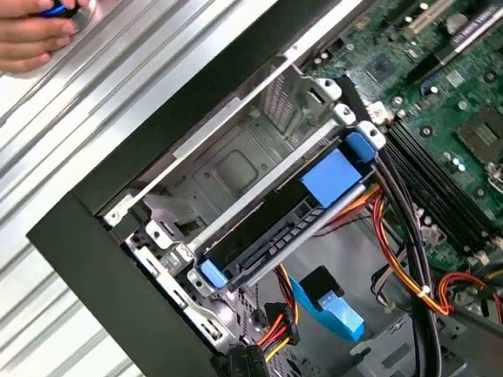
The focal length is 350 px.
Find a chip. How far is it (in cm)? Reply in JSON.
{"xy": [382, 69], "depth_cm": 31.4}
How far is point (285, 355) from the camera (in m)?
0.302
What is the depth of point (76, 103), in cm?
35.4
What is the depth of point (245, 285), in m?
0.200
